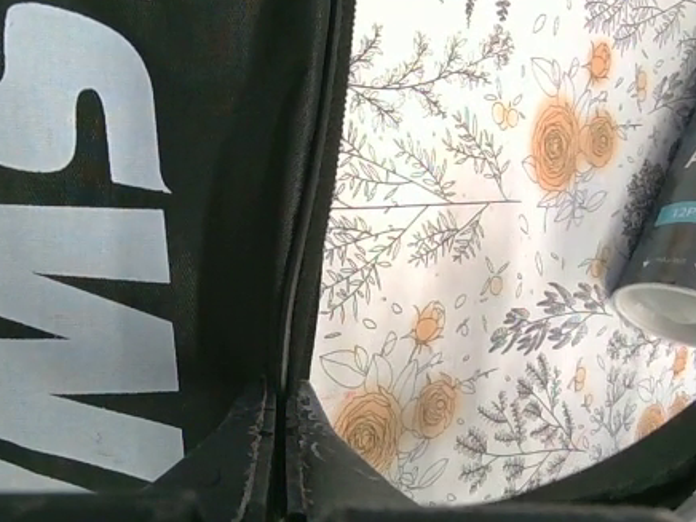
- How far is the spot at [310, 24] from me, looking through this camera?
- 19.3 cm
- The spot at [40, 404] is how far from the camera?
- 17.2 cm
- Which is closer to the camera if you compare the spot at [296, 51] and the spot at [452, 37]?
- The spot at [296, 51]
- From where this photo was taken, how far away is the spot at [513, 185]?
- 29.8 cm
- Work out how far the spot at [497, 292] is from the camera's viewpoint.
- 29.8 cm
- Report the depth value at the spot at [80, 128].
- 16.8 cm
